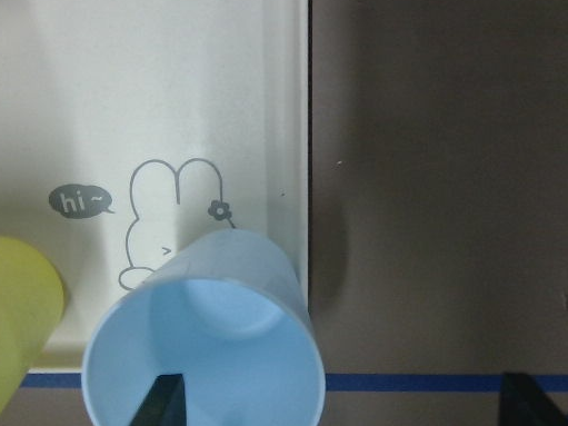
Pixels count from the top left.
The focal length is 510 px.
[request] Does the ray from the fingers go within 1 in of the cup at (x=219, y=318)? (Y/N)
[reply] N.
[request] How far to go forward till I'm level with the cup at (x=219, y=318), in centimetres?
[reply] 7.5
